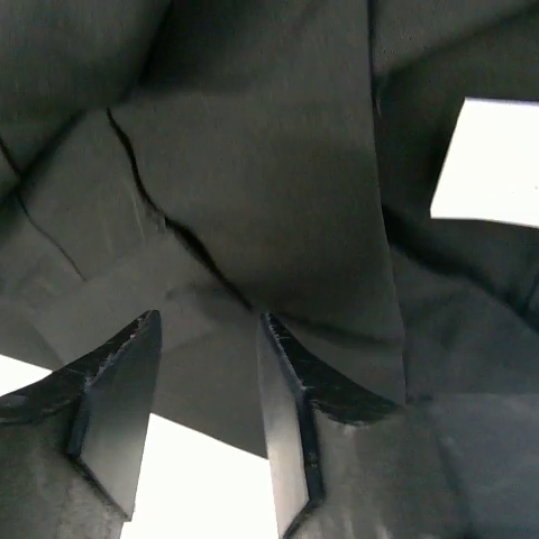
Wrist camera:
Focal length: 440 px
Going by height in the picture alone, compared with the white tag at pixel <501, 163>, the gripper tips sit lower.
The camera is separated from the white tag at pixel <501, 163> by 10.8 centimeters.
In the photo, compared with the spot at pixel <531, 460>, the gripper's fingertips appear higher.
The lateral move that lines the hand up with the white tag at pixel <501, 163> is 7.4 centimeters right.
